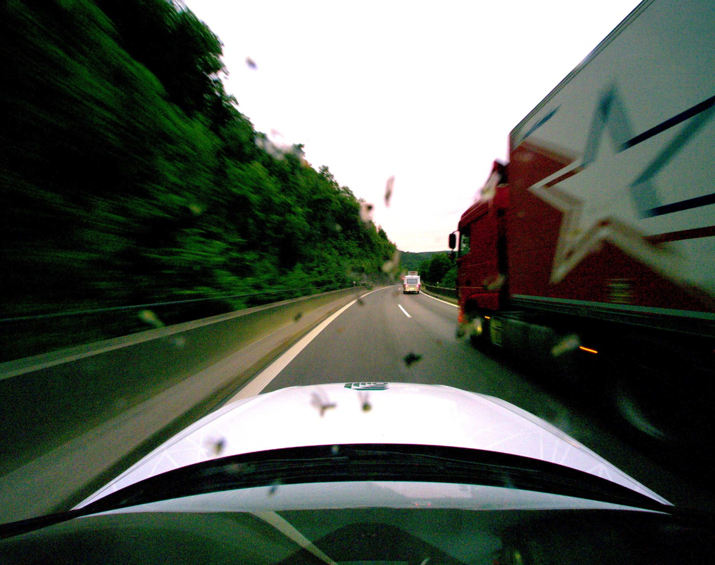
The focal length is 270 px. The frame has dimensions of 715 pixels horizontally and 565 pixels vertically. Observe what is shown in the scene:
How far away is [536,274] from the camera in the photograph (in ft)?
12.2

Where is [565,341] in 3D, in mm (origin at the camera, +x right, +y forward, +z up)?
(2486, 3280, -736)

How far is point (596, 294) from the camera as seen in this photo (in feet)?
9.16

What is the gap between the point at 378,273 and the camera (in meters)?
63.5

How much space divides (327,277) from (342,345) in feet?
80.3

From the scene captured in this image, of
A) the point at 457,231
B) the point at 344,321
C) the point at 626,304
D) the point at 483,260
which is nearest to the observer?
the point at 626,304

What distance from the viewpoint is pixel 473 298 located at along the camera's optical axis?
19.9 feet

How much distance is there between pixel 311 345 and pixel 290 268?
3064cm

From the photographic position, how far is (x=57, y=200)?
9930mm

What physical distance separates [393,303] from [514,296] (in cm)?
1448

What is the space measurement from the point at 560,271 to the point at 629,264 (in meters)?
0.86

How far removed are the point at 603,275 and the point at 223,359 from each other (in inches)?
218

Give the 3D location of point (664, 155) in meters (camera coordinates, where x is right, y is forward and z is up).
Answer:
(2.43, 2.15, 1.00)

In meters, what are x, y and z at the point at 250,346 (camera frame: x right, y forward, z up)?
(-2.42, 5.79, -1.39)

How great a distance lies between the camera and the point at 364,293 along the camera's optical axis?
31.9 m

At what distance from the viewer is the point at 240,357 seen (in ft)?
16.3

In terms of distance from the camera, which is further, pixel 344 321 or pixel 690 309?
pixel 344 321

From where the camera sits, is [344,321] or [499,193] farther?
[344,321]

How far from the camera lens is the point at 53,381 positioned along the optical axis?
2.26 meters

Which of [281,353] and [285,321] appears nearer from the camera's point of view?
[281,353]

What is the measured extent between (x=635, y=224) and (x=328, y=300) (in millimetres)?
14313

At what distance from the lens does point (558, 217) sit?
3330mm

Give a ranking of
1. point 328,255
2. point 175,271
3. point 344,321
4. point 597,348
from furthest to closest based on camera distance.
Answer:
point 328,255
point 175,271
point 344,321
point 597,348
